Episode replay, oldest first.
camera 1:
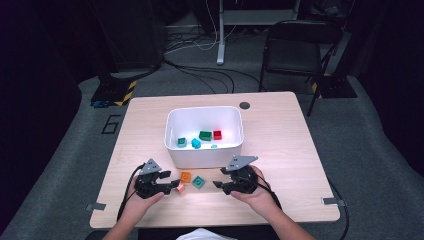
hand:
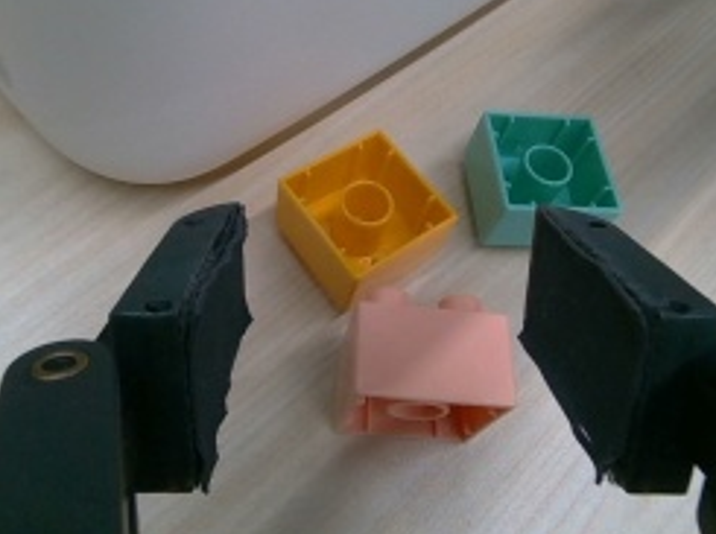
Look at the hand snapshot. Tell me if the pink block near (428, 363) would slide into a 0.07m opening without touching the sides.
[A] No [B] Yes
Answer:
[B] Yes
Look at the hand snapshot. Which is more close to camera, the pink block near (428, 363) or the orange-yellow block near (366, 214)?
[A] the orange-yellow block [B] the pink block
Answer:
[B] the pink block
